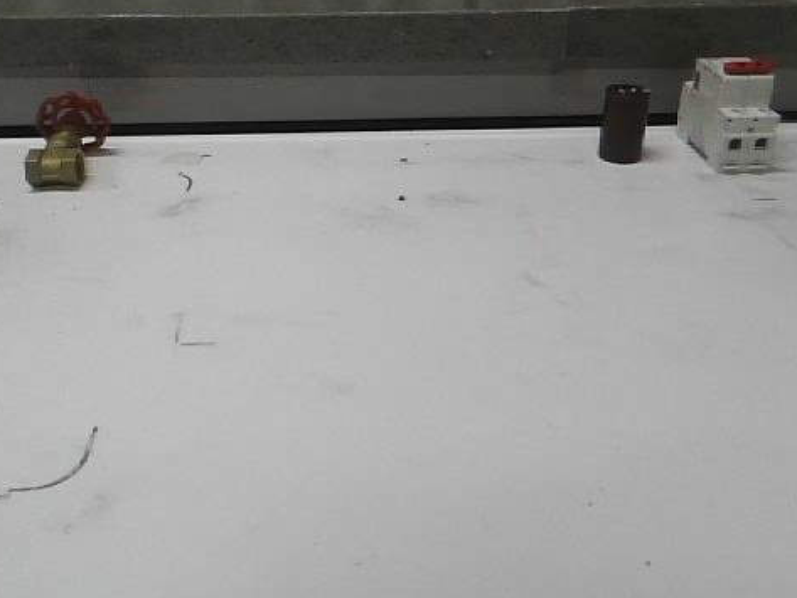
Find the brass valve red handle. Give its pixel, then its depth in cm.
(68, 118), 60.0 cm
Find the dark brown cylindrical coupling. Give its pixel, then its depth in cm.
(622, 125), 57.7 cm
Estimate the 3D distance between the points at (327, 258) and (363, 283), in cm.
3.4
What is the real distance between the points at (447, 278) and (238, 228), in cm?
13.9
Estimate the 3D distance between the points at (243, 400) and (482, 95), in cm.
37.2
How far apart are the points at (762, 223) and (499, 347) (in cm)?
21.9
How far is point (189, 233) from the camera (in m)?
0.51
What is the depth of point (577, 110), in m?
0.66
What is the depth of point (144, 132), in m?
0.66
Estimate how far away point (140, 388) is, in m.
0.37
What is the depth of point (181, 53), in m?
0.62
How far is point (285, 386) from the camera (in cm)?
37.4
